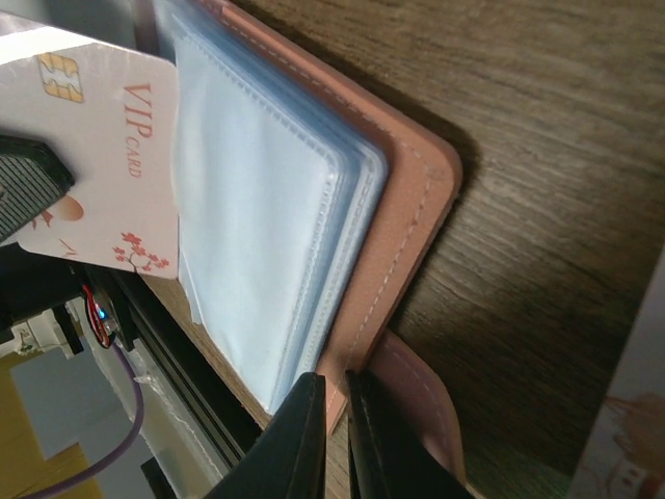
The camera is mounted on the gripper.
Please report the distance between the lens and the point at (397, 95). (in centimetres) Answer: The depth is 6.0 centimetres.
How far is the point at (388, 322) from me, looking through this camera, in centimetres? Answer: That's 7.7 centimetres.
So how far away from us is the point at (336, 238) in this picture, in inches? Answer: It's roughly 2.7 inches from the lens.
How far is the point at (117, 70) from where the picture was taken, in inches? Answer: 3.7 inches, roughly.
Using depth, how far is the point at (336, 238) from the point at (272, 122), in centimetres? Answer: That's roughly 2.3 centimetres.
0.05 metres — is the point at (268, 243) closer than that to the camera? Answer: No
